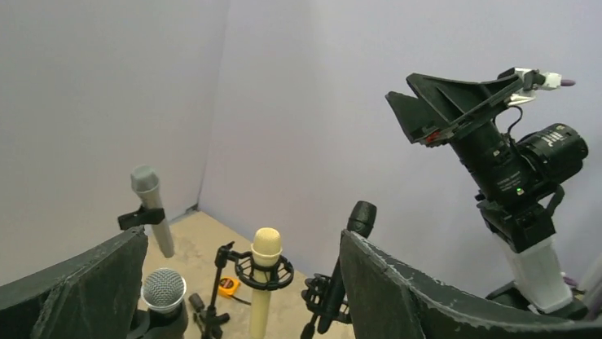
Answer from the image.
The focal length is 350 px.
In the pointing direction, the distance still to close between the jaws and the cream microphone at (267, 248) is 21 centimetres.
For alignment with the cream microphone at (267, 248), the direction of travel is right.
